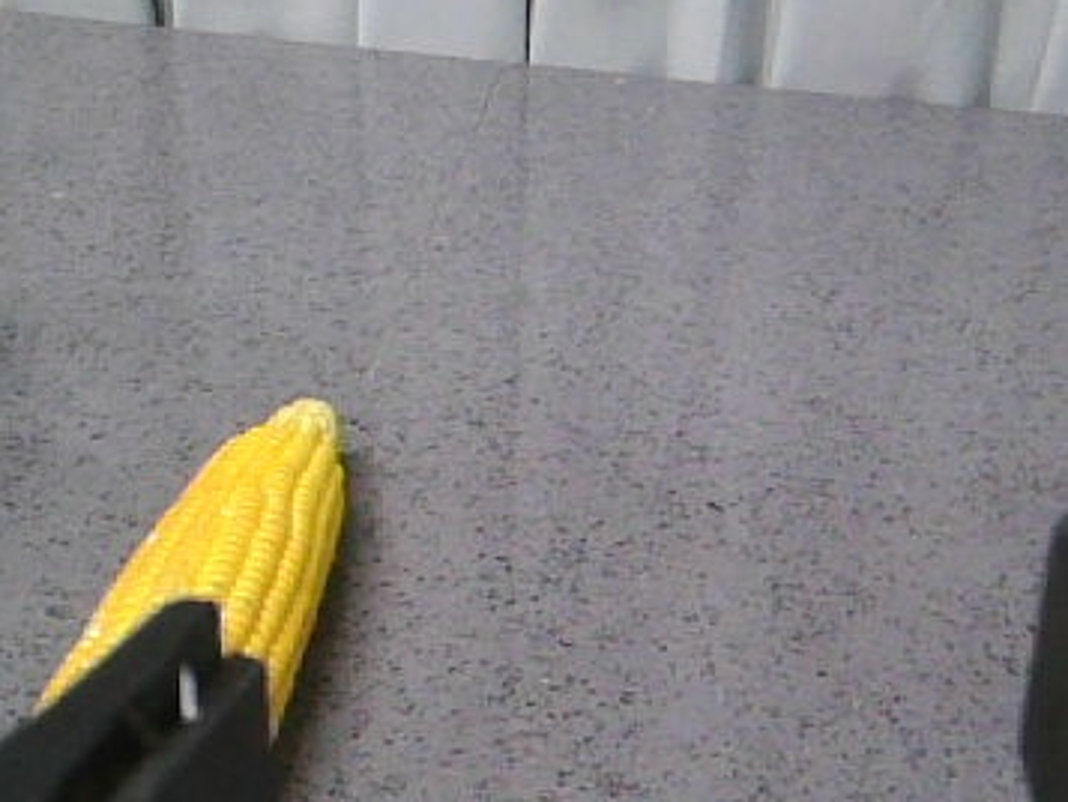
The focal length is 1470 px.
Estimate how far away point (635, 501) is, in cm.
47.2
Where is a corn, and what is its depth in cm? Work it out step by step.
Pixel: (219, 558)
Edge pixels: (149, 534), (313, 638)
Apparent span = √((313 - 149)² + (638 - 534)²) = 194 px
Actual span ≈ 5.0 cm
Depth = focal length · actual span / apparent span = 1470 · 5.0 / 194 = 37.9 cm
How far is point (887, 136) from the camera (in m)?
0.748
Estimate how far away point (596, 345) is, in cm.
55.3
